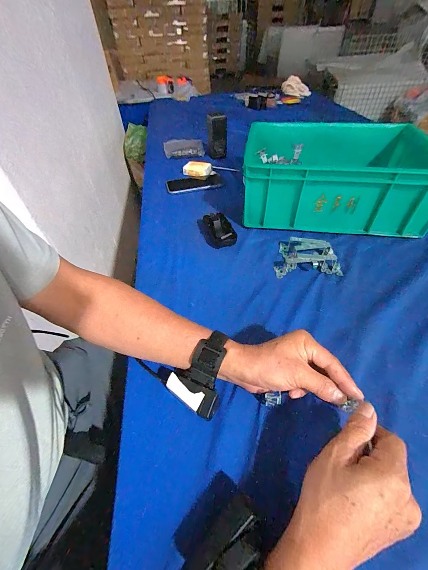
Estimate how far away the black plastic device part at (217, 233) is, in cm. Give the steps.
Opposite edges: (212, 213), (222, 247)
Physical size ≈ 8.1 cm
Size in pixels = √((222 - 212)² + (247 - 213)²) = 35 px
Focal length ≈ 250 px
Depth = focal length × physical size / size in pixels = 250 × 8.1 / 35 = 57.9 cm
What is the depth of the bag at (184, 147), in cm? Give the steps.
Opposite edges: (163, 149), (204, 148)
Physical size ≈ 15.1 cm
Size in pixels = √((204 - 163)² + (149 - 148)²) = 41 px
Depth = focal length × physical size / size in pixels = 250 × 15.1 / 41 = 92.1 cm
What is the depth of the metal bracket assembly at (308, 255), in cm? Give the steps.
Opposite edges: (273, 266), (339, 263)
Physical size ≈ 13.0 cm
Size in pixels = √((339 - 273)² + (266 - 263)²) = 66 px
Depth = focal length × physical size / size in pixels = 250 × 13.0 / 66 = 49.2 cm
